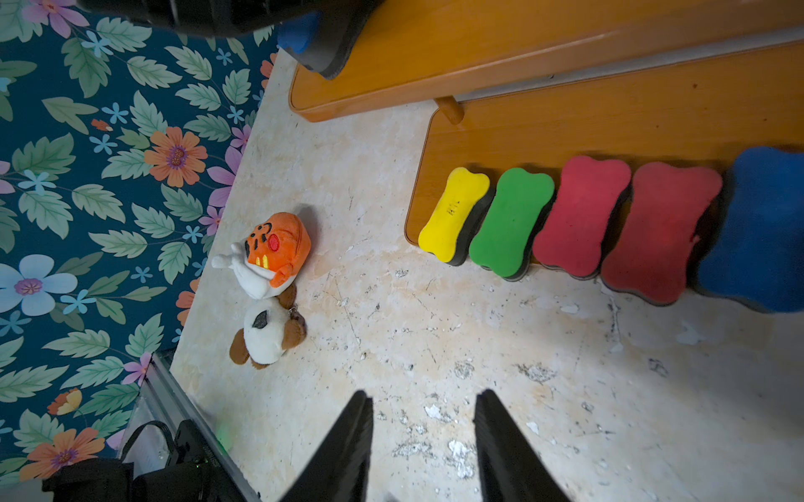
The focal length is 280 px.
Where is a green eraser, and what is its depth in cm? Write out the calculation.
Pixel: (501, 244)
Edge pixels: (493, 271), (528, 173)
Span in the image = sqrt((528 - 493)^2 + (271 - 173)^2) = 104 px
Physical span: about 6.9 cm
Depth = focal length * physical span / span in the image = 280 * 6.9 / 104 = 18.6 cm
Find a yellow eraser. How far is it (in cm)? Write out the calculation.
Pixel: (453, 224)
Edge pixels: (437, 257), (475, 173)
Span in the image = sqrt((475 - 437)^2 + (257 - 173)^2) = 92 px
Physical span: about 6.8 cm
Depth = focal length * physical span / span in the image = 280 * 6.8 / 92 = 20.7 cm
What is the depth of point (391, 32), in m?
0.126
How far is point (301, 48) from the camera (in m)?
0.133
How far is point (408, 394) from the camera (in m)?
0.237
